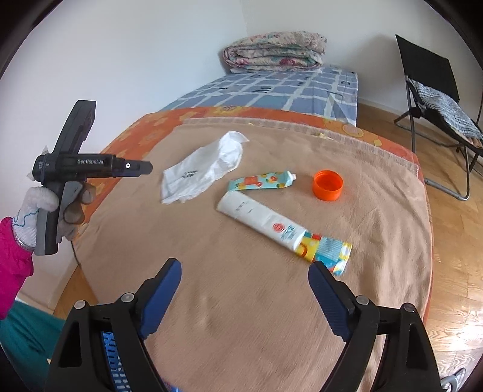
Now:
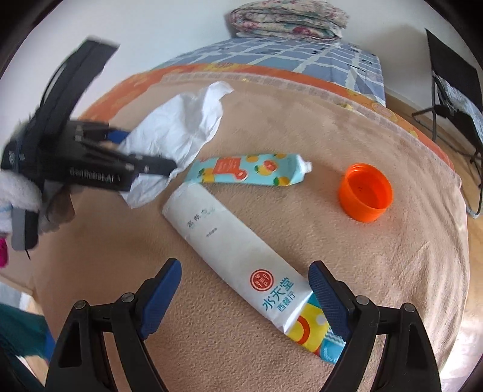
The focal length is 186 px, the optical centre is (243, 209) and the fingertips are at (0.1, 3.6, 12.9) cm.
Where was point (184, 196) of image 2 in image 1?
[230, 197]
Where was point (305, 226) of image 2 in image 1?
[296, 205]
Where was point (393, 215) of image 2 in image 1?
[348, 195]
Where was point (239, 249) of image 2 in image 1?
[265, 216]
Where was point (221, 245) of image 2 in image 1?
[256, 216]
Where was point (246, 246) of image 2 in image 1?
[268, 214]
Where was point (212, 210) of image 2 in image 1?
[248, 201]
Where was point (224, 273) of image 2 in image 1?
[259, 228]
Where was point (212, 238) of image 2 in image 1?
[251, 213]
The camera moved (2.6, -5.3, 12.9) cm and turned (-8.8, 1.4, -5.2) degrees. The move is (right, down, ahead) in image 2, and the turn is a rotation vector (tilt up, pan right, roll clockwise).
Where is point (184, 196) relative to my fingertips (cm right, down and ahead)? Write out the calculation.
Same point in image 1: (230, 197)
Lens distortion: small
Corrected for the turn = (230, 197) rotated by (8.8, -1.4, 5.2) degrees = (228, 166)
Shift in x = 228 - 184 = 44 px
Pixels from centre = 228 - 243 = -15 px
Depth = (focal length * move right - pixels from centre * move ahead) / shift = (186 * 2.6 - (-15) * 12.9) / 44 = (483.6 - (-193.5)) / 44 = 677.1 / 44 = 15.4 cm
Right of the camera ≈ -5.1 cm
Down from the camera ≈ -1.1 cm
From the fingertips = (right, down, depth) - fingertips = (-5.1, -1.1, 15.4) - (0.1, 3.6, 12.9) = (-5.2, -4.7, 2.5) cm
Between the fingers? no
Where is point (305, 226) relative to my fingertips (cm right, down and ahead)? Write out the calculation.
Same point in image 1: (296, 205)
Lens distortion: small
Corrected for the turn = (296, 205) rotated by (8.8, -1.4, 5.2) degrees = (293, 181)
Shift in y = 181 - 226 = -45 px
Pixels from centre = 181 - 209 = -28 px
Depth = (focal length * move down - pixels from centre * move ahead) / shift = (186 * (-5.3) - (-28) * 12.9) / (-45) = (-985.8 - (-361.2)) / (-45) = -624.6 / (-45) = 13.9 cm
Right of the camera ≈ 4.8 cm
Down from the camera ≈ 1.3 cm
From the fingertips = (right, down, depth) - fingertips = (4.8, 1.3, 13.9) - (0.1, 3.6, 12.9) = (4.7, -2.3, 1.0) cm
Between the fingers? no
